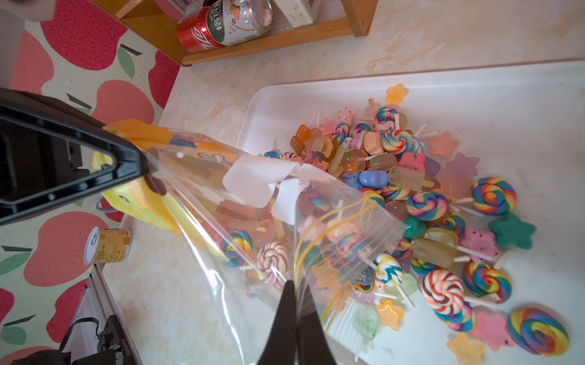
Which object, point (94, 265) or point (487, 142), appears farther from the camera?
point (94, 265)

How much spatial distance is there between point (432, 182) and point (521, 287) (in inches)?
3.38

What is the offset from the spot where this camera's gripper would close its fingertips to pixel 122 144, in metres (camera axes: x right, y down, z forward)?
(-0.095, -0.067, 0.017)

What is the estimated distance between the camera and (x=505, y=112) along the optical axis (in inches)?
6.65

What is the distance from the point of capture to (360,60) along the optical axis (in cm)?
26.3

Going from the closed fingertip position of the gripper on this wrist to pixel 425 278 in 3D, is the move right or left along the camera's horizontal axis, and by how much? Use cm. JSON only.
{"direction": "right", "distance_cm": 9.7}

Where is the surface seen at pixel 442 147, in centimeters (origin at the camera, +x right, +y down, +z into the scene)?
(13.3, -2.4, 18.3)

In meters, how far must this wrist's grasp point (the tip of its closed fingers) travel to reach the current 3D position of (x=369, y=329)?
0.13

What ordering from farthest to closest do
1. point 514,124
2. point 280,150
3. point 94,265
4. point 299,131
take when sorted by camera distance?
1. point 94,265
2. point 280,150
3. point 299,131
4. point 514,124

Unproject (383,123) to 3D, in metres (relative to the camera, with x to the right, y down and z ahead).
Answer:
(0.091, -0.051, 0.210)

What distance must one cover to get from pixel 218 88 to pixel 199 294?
366 millimetres

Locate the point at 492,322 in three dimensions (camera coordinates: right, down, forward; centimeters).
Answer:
(13.8, 9.6, 14.3)

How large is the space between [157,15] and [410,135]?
574 mm

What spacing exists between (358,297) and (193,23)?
1.655 ft

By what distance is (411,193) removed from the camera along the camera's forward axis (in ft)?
0.55

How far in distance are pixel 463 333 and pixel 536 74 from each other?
0.647ft

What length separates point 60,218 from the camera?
504 millimetres

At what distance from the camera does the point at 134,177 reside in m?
0.12

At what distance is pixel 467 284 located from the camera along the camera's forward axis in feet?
0.50

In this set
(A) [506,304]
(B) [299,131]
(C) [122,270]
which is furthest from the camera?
(C) [122,270]

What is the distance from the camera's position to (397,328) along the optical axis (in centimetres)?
17.1

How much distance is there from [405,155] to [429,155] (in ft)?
0.11

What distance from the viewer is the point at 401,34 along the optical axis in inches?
9.50

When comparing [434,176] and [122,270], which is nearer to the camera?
[434,176]

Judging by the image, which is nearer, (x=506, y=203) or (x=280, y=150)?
(x=506, y=203)

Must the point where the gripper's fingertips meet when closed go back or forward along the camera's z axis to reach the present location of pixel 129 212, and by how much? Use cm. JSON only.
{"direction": "forward", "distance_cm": 3.8}

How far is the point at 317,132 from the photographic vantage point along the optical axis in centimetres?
25.4
